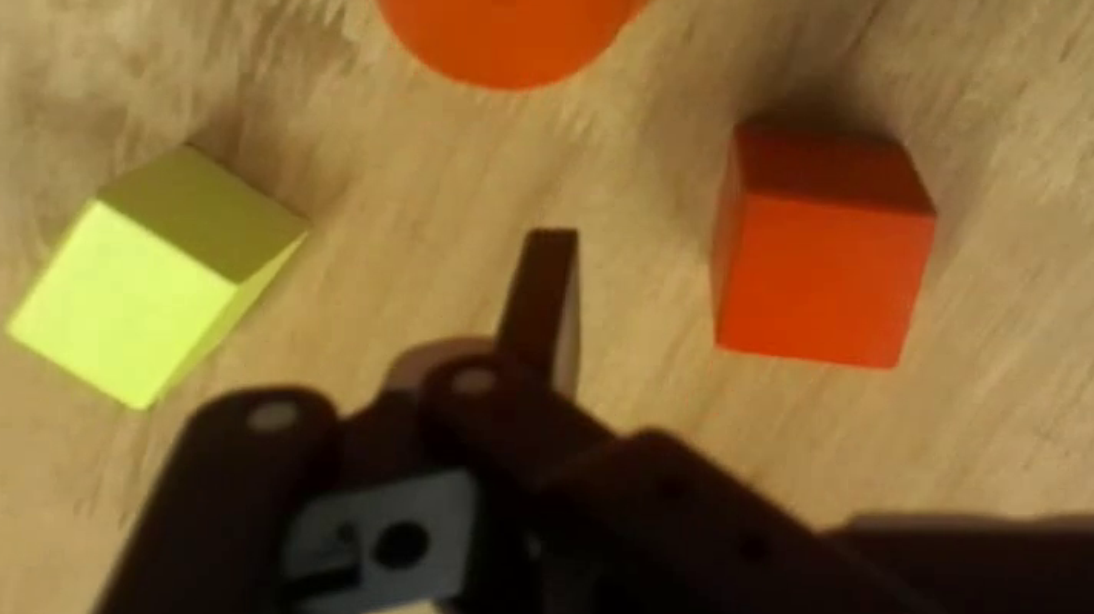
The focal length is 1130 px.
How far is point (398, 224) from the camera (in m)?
0.218
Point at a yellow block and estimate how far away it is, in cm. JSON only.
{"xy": [175, 250], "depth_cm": 18.7}
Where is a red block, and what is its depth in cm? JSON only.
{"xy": [824, 235], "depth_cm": 18.2}
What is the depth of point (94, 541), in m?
0.250
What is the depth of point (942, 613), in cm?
7.7
